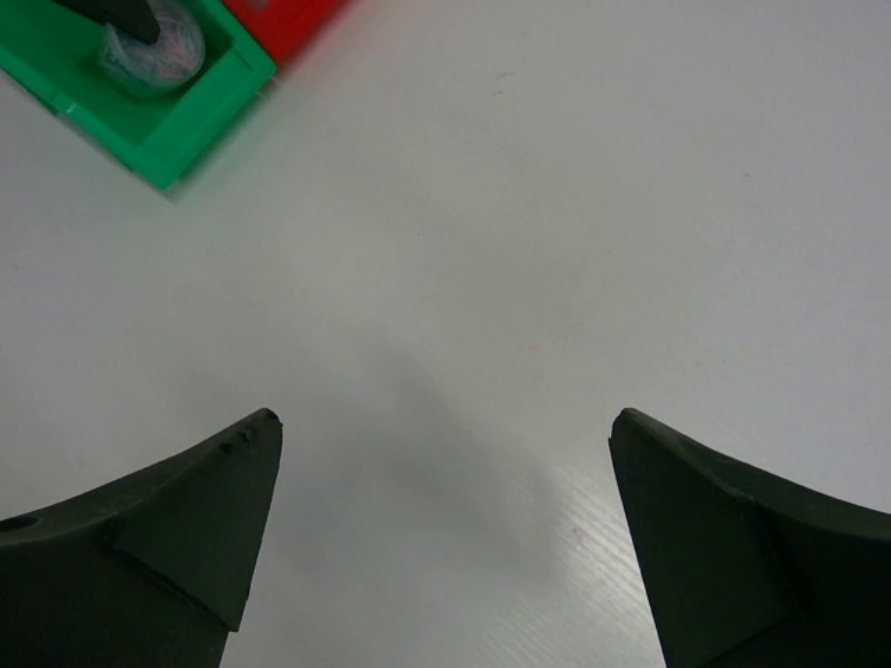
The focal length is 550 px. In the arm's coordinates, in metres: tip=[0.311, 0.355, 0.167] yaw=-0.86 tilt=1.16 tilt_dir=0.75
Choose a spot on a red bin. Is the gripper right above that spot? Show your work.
Red bin: at (283, 27)
Where the gripper would land: (479, 474)
Gap right in the picture ≈ -0.125 m
Gap up in the picture ≈ 0.303 m
Picture right, in the arm's axes = (cos(yaw), sin(yaw)) = (cos(-0.86), sin(-0.86)) = (0.652, -0.758)
Picture up, in the arm's axes = (-sin(yaw), cos(yaw)) = (0.758, 0.652)
Move = gap right × picture right + gap up × picture up = -0.125 × (0.652, -0.758) + 0.303 × (0.758, 0.652) = (0.148, 0.292) m
Goal = tip + move = (0.311, 0.355) + (0.148, 0.292) = (0.459, 0.647) m
Length of the move = √(0.148² + 0.292²) = 0.327 m
Lined up (within 0.02 m)? 0.327 ≥ 0.02, so no
